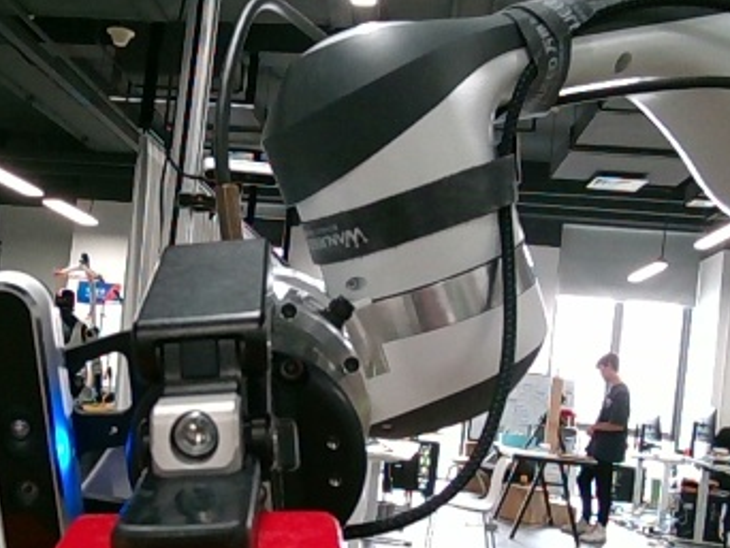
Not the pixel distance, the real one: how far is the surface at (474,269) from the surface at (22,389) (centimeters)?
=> 22 centimeters
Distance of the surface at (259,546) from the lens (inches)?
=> 5 inches
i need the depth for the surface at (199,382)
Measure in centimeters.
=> 14 centimeters
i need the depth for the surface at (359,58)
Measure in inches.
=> 15 inches
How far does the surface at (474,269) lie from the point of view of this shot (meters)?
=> 0.38 meters
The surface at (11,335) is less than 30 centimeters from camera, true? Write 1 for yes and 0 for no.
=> 1
